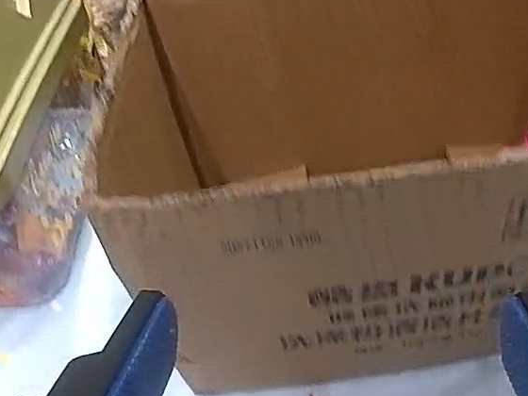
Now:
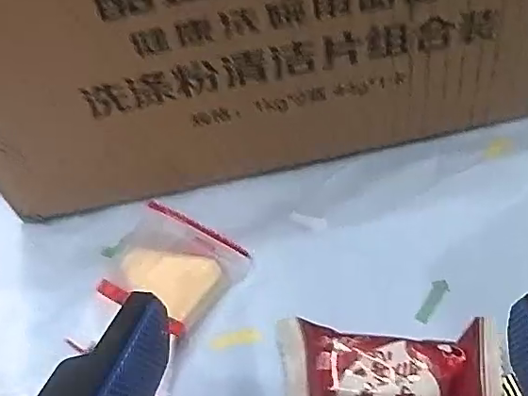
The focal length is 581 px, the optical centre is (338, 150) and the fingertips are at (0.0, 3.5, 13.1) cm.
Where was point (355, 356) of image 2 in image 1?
out of view
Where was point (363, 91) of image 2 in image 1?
[477, 334]
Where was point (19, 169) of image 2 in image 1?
[207, 368]
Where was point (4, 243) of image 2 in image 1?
out of view
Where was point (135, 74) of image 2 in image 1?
[324, 330]
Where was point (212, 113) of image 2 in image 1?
[370, 348]
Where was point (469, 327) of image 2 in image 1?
out of view
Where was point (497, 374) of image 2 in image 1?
out of view
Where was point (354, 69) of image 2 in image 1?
[476, 325]
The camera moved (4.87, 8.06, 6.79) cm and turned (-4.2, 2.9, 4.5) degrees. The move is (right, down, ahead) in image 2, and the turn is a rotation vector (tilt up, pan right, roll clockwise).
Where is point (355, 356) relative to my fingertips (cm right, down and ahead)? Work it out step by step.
Same point in image 1: out of view, so can't triangulate
Estimated depth ≈ 15.1 cm
Right of the camera ≈ 0.5 cm
Down from the camera ≈ 5.6 cm
From the fingertips = (right, down, depth) − fingertips = (0.5, 5.6, 15.1) − (0.0, 3.5, 13.1) = (0.5, 2.1, 2.0) cm
Between the fingers? no
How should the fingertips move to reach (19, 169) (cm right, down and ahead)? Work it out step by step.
Same point in image 1: (207, 368)
Lens distortion: too large to triangulate
Estimated depth ≈ 18.3 cm
Right of the camera ≈ -11.3 cm
Down from the camera ≈ 0.7 cm
From the fingertips = (right, down, depth) − fingertips = (-11.3, 0.7, 18.3) − (0.0, 3.5, 13.1) = (-11.3, -2.8, 5.2) cm
Between the fingers? no
